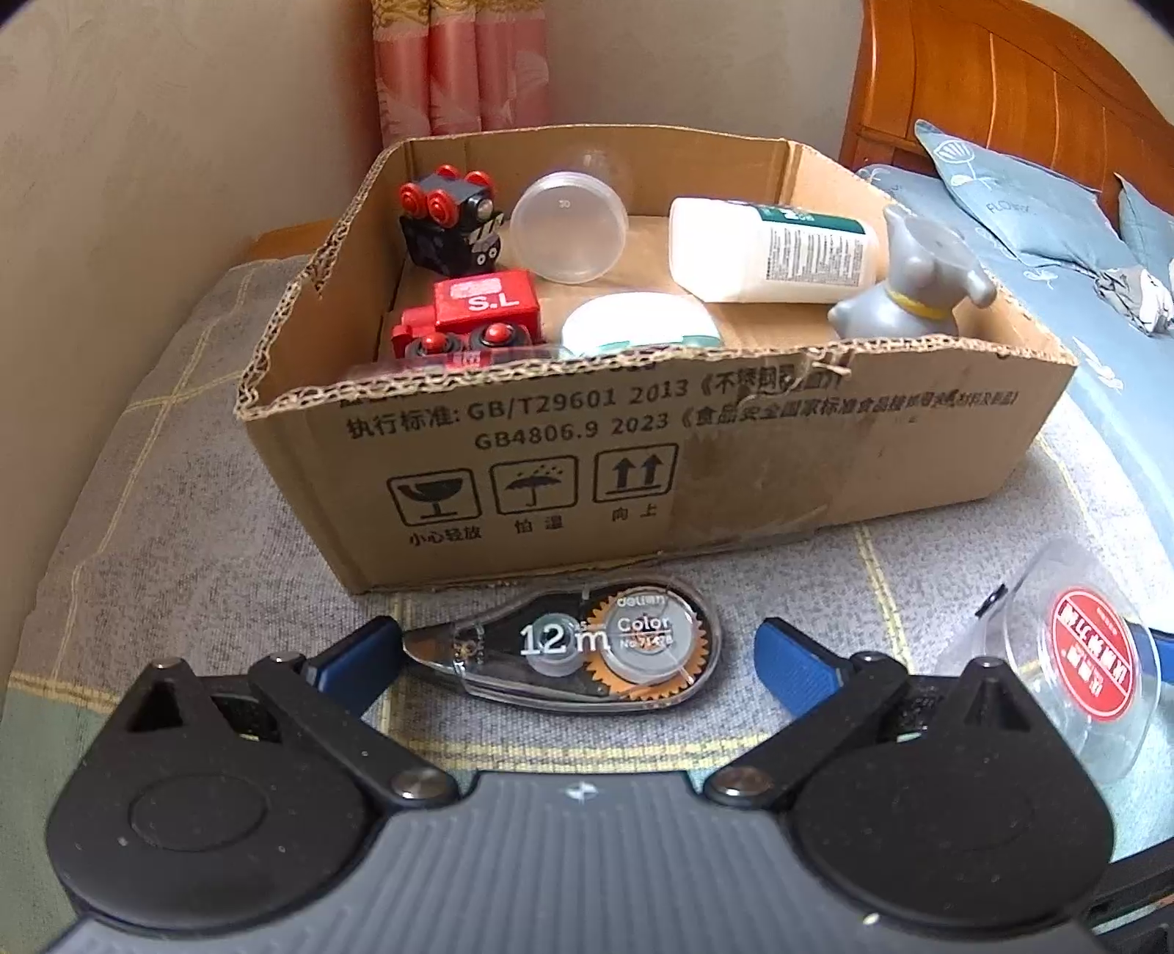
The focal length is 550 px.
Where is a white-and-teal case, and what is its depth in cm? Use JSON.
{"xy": [637, 326], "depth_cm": 18.5}
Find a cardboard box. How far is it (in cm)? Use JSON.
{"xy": [661, 455], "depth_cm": 13.0}
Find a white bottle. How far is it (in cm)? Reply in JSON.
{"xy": [771, 249], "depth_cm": 19.8}
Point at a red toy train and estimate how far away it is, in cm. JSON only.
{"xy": [477, 319], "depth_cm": 17.4}
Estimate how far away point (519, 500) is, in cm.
13.4
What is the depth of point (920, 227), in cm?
15.2
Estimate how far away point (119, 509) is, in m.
0.176
